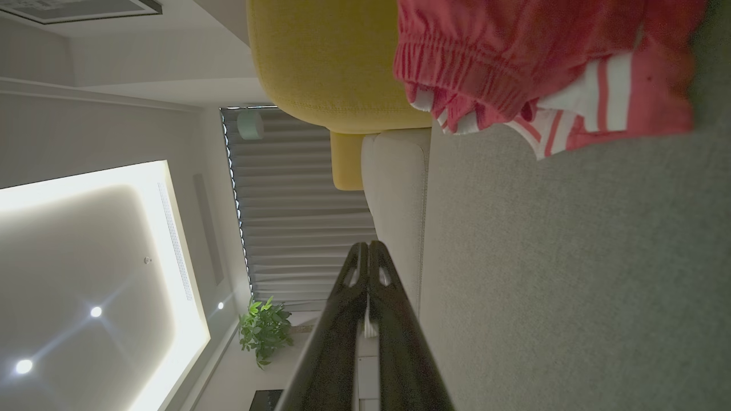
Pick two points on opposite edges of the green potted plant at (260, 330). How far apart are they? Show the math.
Real size ≈ 69.3 cm
Edge pixels: (242, 346), (286, 311)
Apparent size = √((286 − 242)² + (346 − 311)²) = 56 px
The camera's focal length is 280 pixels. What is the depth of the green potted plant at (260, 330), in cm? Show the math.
Depth = focal length × real size ÷ apparent size = 280 × 69.3 ÷ 56 = 346.5 cm
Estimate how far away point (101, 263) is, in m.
2.06
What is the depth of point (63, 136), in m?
1.80
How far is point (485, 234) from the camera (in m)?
0.23
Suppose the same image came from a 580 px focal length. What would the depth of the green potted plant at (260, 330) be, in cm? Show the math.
Depth = focal length × real size ÷ apparent size = 580 × 69.3 ÷ 56 = 717.8 cm
